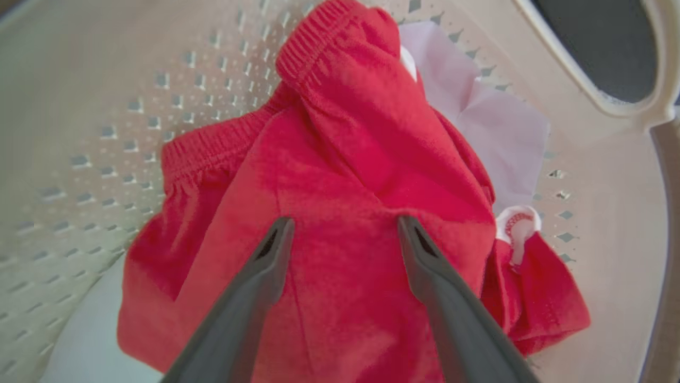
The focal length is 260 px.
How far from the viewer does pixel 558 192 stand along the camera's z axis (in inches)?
5.70

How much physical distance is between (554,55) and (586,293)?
0.12m

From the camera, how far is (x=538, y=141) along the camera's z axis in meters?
0.14

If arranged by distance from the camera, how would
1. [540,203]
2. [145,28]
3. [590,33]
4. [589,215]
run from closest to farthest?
[145,28]
[589,215]
[540,203]
[590,33]

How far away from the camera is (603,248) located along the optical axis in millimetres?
126

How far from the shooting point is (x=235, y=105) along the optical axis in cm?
13.3

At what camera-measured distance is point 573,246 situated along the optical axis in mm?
138

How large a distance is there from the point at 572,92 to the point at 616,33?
0.20 meters

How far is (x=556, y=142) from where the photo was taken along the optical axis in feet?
0.44

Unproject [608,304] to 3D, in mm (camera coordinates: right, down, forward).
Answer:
(128, 48, 116)

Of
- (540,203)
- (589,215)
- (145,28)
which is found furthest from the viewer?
(540,203)

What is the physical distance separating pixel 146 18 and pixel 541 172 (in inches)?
7.64

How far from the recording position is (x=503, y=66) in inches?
4.91

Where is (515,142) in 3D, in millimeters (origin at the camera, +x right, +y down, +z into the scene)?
(101, -35, 148)

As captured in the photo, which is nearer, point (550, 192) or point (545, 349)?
point (545, 349)

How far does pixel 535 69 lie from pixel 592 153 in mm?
53

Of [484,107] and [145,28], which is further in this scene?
[484,107]

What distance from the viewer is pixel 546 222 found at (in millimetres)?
151

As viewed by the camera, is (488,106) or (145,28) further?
(488,106)

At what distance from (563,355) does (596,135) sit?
0.11 meters

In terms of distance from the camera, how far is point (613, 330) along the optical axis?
0.362ft

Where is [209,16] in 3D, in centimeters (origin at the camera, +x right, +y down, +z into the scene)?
(-4.6, -6.5, 8.8)

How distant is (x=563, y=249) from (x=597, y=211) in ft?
0.08
